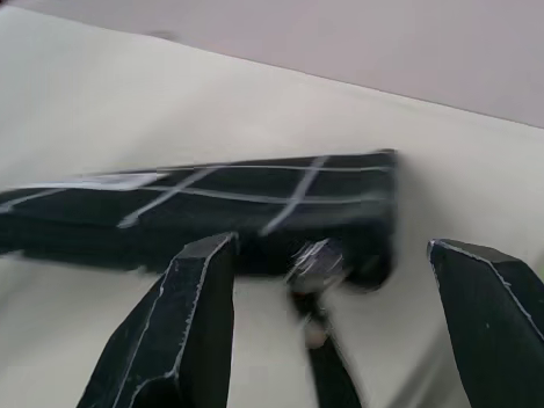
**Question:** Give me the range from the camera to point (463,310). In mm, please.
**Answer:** About 85 mm.

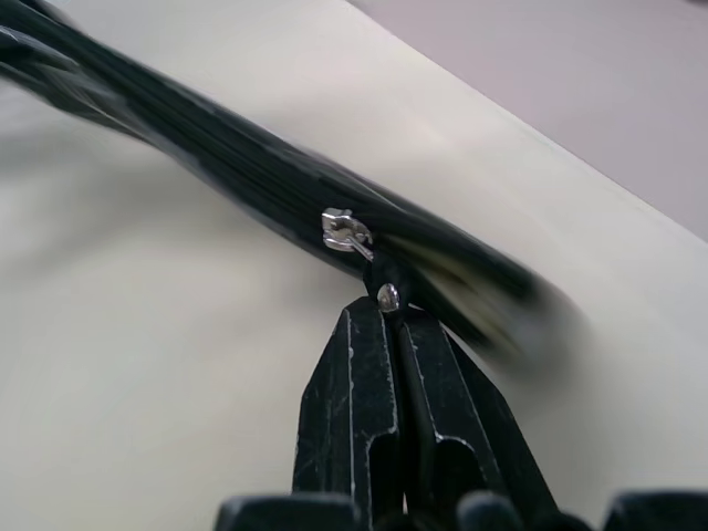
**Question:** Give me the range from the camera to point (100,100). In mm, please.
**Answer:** About 129 mm.

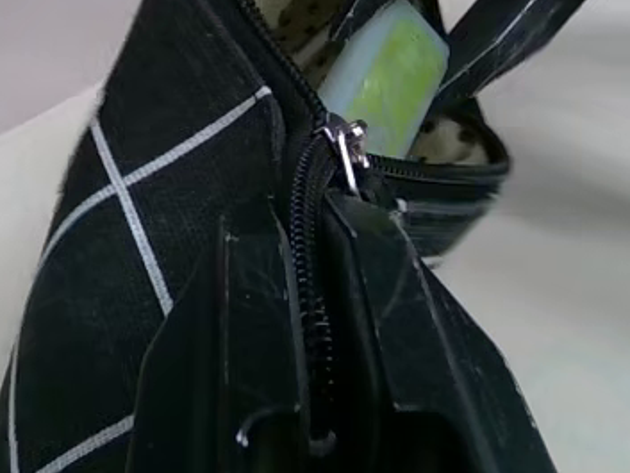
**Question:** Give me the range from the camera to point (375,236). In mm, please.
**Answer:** About 79 mm.

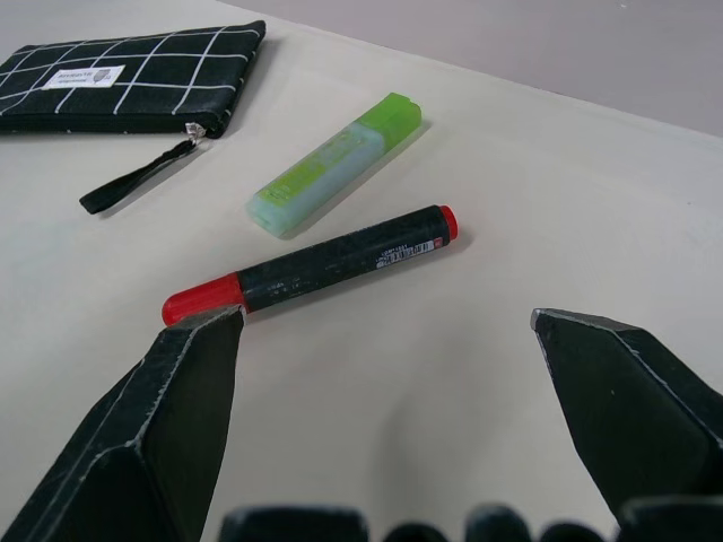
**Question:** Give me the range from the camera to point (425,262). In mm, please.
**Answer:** About 207 mm.

